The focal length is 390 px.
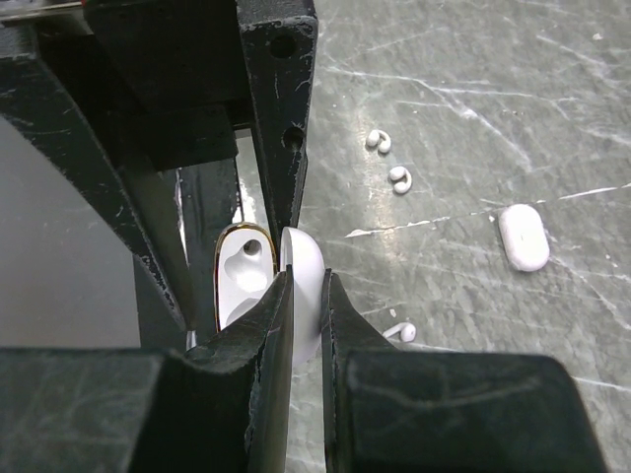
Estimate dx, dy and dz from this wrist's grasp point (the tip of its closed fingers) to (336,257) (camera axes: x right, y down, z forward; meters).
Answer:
(0.020, 0.005, 0.249)

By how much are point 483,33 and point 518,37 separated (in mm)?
40

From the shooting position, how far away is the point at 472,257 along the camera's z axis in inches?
15.52

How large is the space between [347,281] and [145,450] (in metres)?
0.362

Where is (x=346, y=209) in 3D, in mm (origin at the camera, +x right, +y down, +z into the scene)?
(25, -26, 409)

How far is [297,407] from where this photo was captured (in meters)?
0.369

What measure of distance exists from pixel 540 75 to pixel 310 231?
31.6 cm

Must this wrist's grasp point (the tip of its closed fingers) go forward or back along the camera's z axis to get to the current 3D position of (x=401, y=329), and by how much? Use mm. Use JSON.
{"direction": "forward", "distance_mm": 226}

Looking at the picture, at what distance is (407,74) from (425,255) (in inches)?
8.22

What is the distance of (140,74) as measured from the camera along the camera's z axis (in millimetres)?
124

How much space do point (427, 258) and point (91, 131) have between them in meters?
0.335

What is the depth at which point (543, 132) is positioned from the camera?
420 millimetres

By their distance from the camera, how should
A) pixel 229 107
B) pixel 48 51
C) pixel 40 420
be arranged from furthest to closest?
pixel 229 107, pixel 48 51, pixel 40 420

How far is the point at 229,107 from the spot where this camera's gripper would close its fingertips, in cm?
7.6

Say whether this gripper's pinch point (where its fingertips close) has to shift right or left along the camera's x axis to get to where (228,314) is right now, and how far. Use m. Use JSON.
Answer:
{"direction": "left", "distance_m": 0.031}

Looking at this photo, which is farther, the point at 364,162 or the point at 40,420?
the point at 364,162

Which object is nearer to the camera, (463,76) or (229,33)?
(229,33)

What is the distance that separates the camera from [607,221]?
0.398 m

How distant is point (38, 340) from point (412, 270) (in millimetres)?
383

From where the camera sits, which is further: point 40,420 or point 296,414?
point 296,414

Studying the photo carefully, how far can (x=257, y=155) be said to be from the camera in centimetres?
14.6

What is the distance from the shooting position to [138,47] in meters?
0.114

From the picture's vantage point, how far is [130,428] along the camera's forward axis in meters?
0.031

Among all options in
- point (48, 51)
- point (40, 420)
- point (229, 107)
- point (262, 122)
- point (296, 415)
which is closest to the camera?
point (40, 420)

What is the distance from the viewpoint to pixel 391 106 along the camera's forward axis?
0.432 meters

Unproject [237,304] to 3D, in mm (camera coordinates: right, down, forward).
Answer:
(-33, 27, 149)

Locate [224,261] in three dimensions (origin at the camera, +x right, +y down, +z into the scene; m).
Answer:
(-0.037, 0.010, 0.147)
